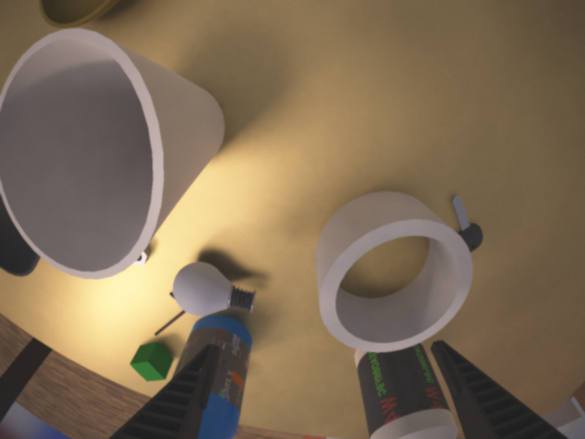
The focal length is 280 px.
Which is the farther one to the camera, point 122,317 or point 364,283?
point 122,317

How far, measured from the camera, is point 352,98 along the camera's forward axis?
0.153m

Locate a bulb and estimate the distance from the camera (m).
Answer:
[208,290], 0.168 m

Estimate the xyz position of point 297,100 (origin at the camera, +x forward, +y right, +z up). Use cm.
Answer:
(15.5, 0.3, 6.9)

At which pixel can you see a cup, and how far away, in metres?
[98,149], 0.118 metres

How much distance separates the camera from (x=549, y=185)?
167 millimetres

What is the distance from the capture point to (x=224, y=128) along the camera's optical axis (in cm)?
16.1

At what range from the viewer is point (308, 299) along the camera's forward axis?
0.678 ft

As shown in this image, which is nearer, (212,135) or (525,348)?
(212,135)

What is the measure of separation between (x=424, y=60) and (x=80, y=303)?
354 millimetres

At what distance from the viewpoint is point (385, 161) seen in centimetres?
16.7

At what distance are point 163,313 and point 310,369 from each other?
142 millimetres

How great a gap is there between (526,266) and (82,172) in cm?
33.3

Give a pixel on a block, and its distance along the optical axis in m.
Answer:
(152, 362), 0.212 m

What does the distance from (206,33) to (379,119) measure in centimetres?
11.7

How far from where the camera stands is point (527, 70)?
0.445 feet

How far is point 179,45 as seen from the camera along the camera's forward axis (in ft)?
0.463

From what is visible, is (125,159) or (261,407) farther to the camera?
(261,407)

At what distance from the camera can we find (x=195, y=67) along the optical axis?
0.482 ft

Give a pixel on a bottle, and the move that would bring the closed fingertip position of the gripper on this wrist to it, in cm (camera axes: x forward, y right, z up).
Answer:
(227, 372), offset (4.8, -6.2, -4.2)

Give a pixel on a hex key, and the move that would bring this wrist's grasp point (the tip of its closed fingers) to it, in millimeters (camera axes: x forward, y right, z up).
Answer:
(171, 320), offset (96, -121, -25)

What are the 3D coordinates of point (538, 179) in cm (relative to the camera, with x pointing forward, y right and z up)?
(16.6, 19.8, 3.2)
